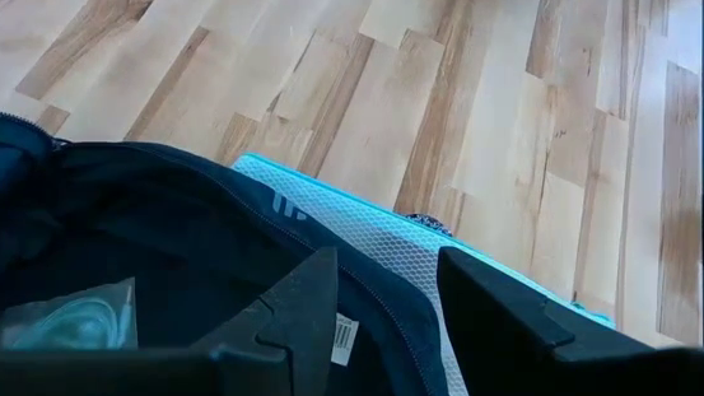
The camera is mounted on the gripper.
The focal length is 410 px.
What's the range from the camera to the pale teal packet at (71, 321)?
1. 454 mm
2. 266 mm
2
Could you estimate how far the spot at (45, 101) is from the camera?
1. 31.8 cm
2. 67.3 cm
1
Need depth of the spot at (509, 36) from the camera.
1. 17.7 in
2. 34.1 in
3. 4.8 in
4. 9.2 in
1
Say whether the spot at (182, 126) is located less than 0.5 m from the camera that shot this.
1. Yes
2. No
1
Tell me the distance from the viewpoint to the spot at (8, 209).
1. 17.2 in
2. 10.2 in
2
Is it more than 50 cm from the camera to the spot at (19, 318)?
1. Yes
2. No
2
